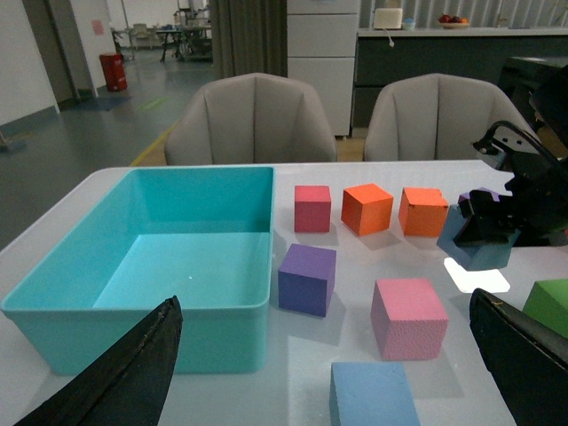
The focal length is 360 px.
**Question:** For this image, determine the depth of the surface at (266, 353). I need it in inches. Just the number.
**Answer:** 15

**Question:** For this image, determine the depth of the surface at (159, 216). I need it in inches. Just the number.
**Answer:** 24

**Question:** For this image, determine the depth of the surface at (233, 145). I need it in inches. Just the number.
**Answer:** 42

